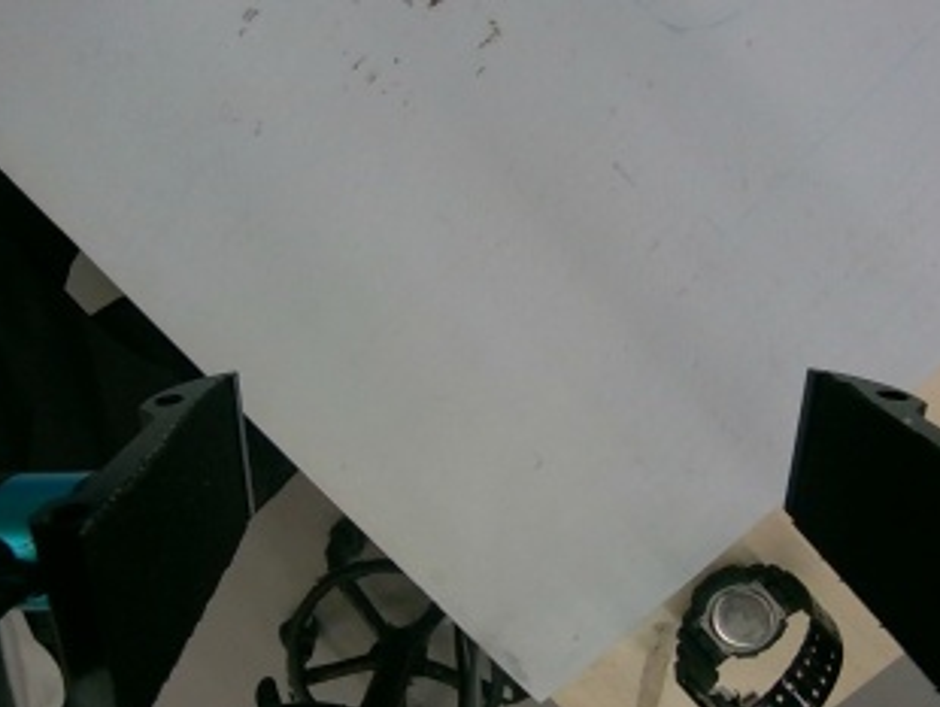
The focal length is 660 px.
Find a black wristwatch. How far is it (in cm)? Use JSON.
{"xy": [744, 638], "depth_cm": 35.9}
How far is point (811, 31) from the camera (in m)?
0.32
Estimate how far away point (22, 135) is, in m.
0.38
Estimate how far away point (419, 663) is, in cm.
98.2
